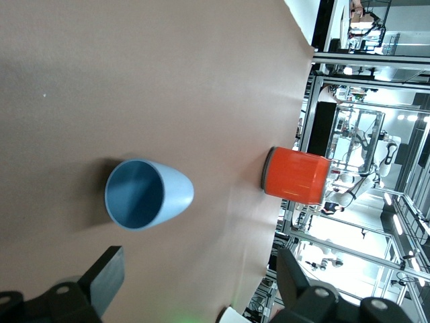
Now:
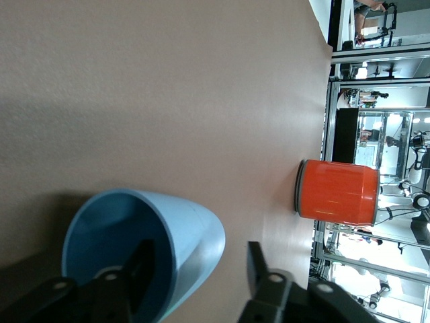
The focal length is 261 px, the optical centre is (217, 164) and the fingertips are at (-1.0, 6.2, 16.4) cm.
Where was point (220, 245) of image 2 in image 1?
[187, 199]
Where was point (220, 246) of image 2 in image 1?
[187, 199]
